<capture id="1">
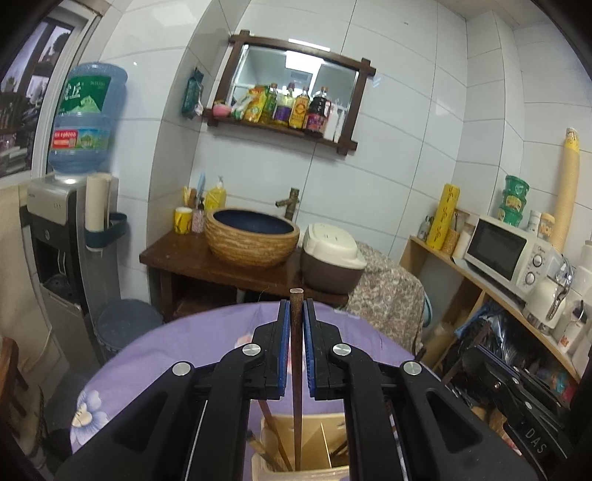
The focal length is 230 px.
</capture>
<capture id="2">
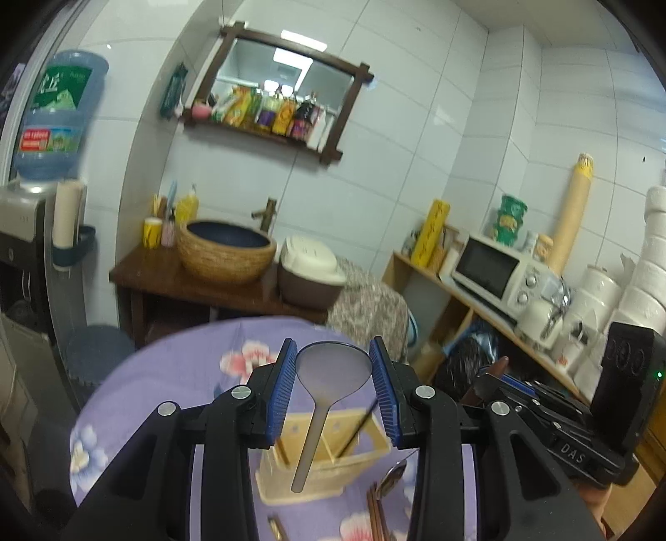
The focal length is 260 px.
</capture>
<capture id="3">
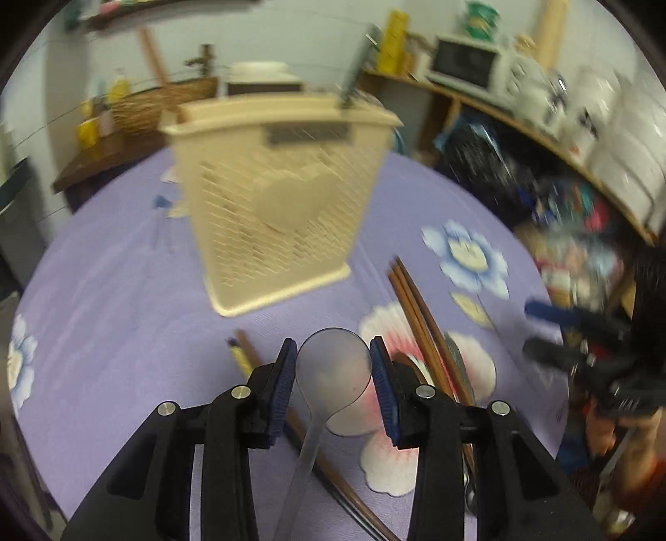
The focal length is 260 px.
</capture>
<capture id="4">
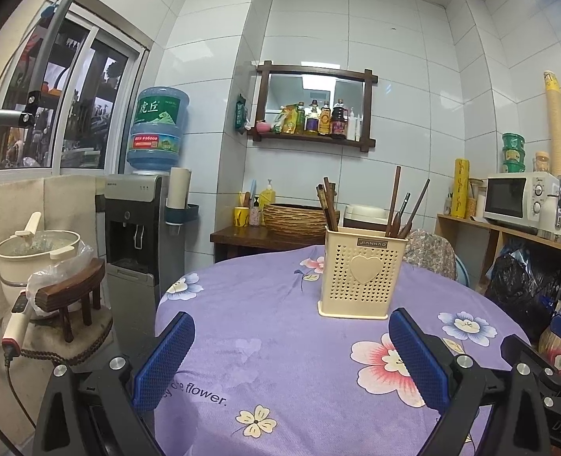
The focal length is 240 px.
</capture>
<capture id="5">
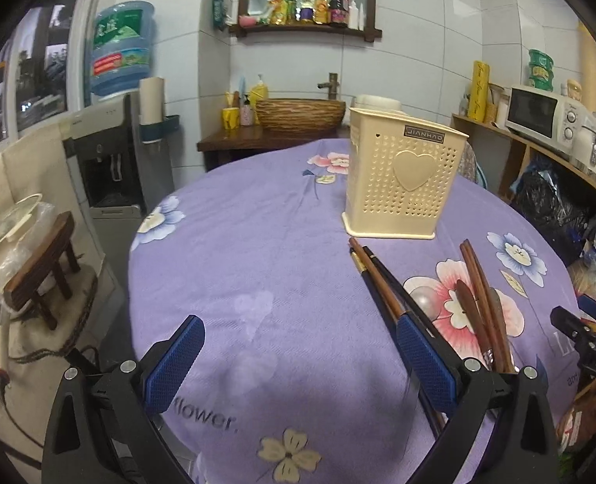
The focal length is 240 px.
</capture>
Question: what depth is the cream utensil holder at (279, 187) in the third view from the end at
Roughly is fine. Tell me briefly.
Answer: Its depth is about 13 cm.

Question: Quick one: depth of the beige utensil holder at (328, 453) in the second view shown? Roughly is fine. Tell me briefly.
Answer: Somewhere near 26 cm.

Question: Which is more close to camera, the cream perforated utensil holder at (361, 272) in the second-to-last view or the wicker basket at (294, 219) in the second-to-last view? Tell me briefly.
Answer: The cream perforated utensil holder, by the look of it.

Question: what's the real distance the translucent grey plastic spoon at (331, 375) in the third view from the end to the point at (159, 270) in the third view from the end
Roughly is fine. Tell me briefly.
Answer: ~21 cm

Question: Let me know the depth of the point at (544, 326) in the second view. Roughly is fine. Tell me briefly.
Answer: Looks like 61 cm.

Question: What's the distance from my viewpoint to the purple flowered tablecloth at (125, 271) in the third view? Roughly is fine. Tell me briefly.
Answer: It's roughly 20 cm from the lens.

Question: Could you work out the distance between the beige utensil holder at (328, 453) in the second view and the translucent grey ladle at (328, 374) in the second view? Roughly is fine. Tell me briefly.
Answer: About 22 cm apart.

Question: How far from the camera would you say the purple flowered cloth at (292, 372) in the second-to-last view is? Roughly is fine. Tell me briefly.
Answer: I'd estimate 26 cm.

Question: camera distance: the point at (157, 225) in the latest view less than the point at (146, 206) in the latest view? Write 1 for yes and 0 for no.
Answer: 1

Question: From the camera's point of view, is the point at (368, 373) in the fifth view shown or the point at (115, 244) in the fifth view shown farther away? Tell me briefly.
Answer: The point at (115, 244) in the fifth view shown is more distant.

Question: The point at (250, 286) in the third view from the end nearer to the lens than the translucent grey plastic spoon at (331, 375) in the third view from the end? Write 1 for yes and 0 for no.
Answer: 0

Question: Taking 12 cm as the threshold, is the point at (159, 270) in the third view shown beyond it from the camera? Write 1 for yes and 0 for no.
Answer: 1

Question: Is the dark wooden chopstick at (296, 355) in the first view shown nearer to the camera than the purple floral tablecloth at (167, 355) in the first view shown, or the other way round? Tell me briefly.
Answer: The nearer one is the dark wooden chopstick.

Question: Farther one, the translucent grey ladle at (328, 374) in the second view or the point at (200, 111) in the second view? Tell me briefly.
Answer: My answer is the point at (200, 111) in the second view.

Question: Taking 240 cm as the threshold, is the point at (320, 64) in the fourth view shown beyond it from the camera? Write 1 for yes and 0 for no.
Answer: 0

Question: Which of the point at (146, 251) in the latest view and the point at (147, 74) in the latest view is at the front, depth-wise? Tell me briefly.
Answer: Looks like the point at (146, 251) in the latest view.

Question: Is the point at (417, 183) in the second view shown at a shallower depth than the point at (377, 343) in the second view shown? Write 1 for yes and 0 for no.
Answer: 0

